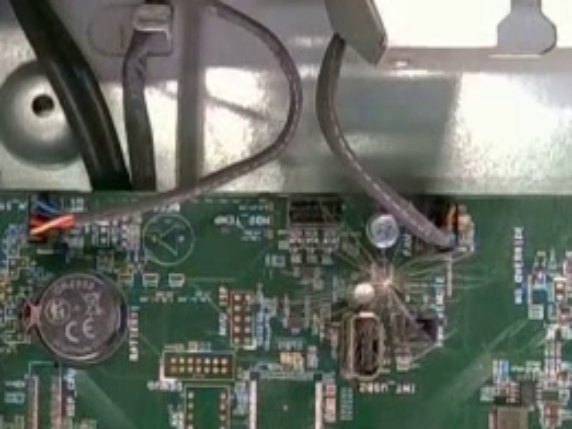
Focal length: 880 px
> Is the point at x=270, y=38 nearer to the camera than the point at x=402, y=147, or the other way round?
The point at x=270, y=38
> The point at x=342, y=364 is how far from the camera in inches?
About 8.0in
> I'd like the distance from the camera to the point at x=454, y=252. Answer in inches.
About 8.2in
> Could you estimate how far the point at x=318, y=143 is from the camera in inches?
About 8.8in
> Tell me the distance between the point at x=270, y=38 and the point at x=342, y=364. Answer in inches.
About 3.0in
